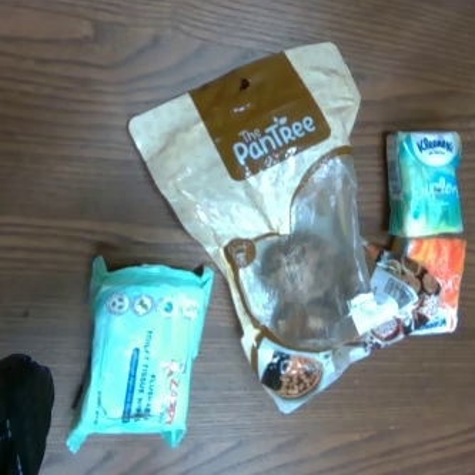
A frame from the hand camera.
Which direction in the camera image, right or left, would you advise sending the gripper so it ends up farther from the teal wipes pack at column 150, row 298?
Answer: right
If this image were split down the middle into two tiles, which tile would hold the teal wipes pack at column 150, row 298, left or right?
Answer: left
